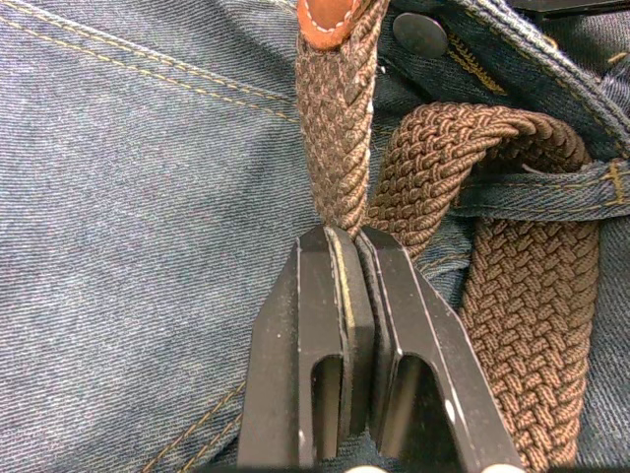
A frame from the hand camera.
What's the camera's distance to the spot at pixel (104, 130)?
Depth: 12.2 centimeters.
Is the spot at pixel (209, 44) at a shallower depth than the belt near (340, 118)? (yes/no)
no
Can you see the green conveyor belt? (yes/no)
no
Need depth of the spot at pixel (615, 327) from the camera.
About 9.2 centimeters.
